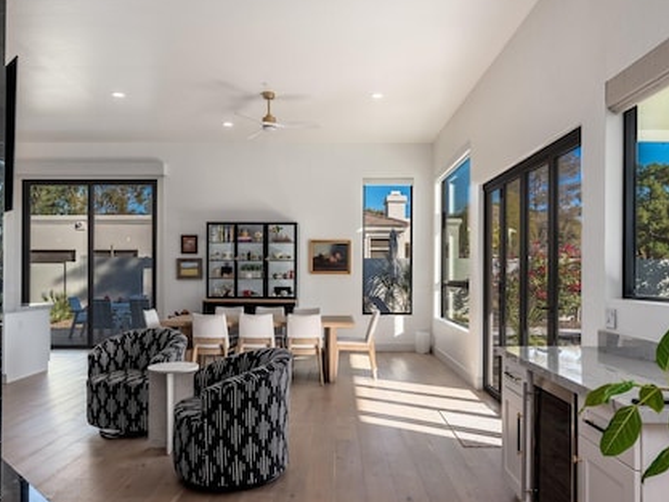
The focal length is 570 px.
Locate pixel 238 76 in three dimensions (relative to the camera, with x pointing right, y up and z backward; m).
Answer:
(-0.99, 1.79, -5.86)

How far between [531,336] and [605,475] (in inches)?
104

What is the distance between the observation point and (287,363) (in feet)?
11.9

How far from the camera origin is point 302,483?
342cm

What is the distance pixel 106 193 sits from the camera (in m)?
9.00

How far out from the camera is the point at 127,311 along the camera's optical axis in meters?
8.90

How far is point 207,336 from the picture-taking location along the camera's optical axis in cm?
631

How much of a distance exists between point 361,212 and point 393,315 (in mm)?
1692

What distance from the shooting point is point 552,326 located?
4.14 m

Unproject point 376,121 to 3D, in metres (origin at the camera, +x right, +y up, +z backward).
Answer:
(0.55, 1.72, -7.58)

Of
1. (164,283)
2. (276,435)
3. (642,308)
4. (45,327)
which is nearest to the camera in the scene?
(642,308)

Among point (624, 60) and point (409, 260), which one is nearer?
point (624, 60)

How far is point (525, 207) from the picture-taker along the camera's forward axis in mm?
4877

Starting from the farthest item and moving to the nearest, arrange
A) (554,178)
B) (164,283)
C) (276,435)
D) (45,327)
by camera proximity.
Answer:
(164,283), (45,327), (554,178), (276,435)

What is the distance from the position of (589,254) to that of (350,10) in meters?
2.50

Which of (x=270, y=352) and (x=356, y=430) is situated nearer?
(x=270, y=352)

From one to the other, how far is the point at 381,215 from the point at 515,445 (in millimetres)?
6194

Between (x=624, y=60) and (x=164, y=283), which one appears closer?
(x=624, y=60)

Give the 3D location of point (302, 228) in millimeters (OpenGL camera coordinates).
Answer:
(-503, 346, -8883)

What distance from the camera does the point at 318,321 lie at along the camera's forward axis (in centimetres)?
639

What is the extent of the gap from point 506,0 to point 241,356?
3224 mm

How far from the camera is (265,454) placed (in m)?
3.35

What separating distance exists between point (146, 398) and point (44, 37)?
318cm
